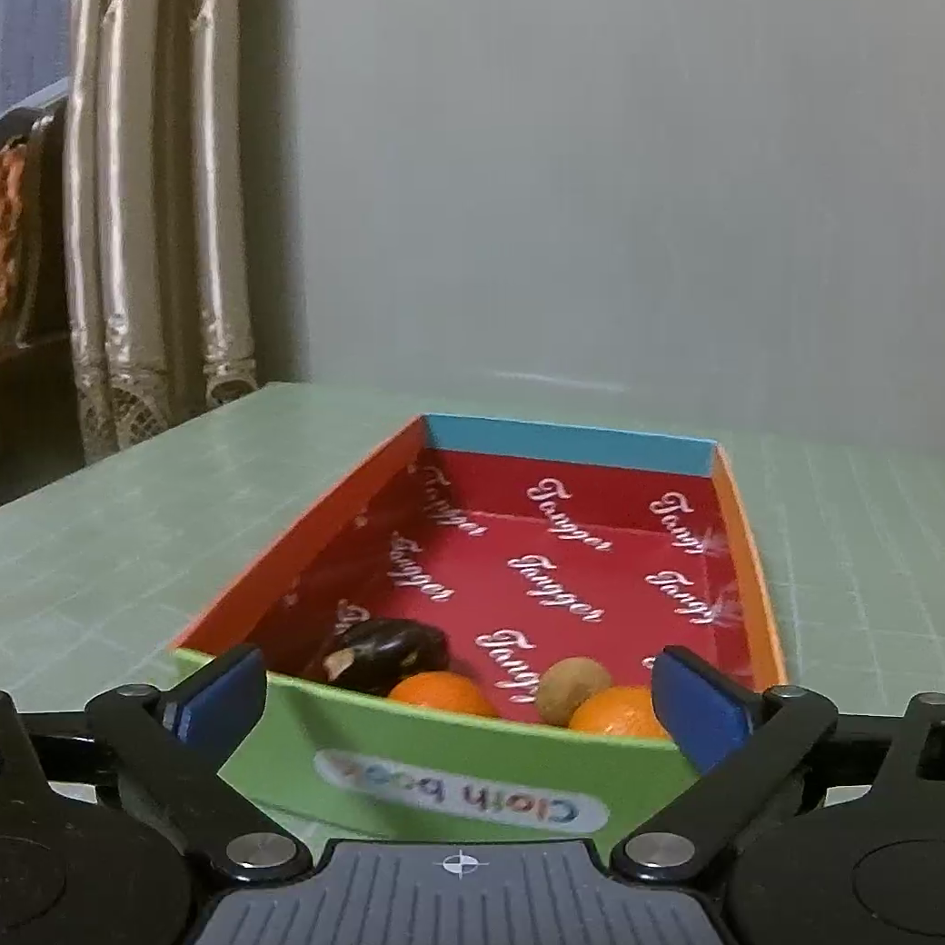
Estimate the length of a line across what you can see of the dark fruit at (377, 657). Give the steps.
Real span ≈ 4.3 cm
Edge pixels: (327, 679), (441, 630)
Apparent span = √((441 − 327)² + (679 − 630)²) = 124 px
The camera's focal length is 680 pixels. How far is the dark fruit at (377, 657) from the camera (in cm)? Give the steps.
Distance from the camera = focal length × real span ÷ apparent span = 680 × 4.3 ÷ 124 = 23.6 cm
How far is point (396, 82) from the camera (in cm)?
60.6
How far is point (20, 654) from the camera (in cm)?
24.9
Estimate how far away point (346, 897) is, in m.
0.054
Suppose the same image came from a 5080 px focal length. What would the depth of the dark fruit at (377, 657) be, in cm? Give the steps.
Distance from the camera = focal length × real span ÷ apparent span = 5080 × 4.3 ÷ 124 = 176.2 cm
